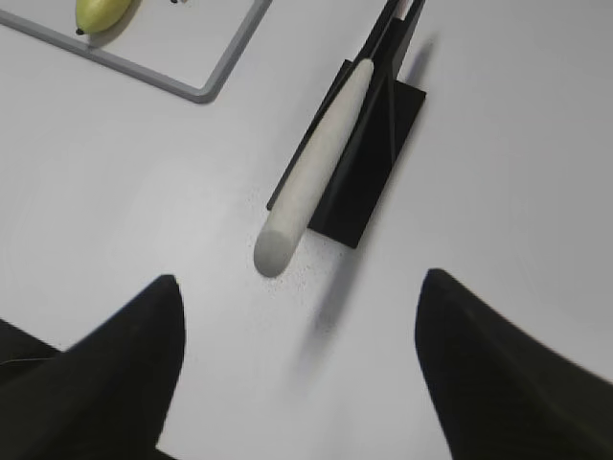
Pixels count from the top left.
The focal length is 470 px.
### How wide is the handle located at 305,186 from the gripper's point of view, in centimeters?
1.9 cm

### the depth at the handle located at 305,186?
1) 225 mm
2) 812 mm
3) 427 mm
1) 225 mm

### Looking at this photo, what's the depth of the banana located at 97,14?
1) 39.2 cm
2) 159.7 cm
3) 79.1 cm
1) 39.2 cm

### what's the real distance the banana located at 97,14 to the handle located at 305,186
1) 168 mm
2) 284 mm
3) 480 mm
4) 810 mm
2) 284 mm

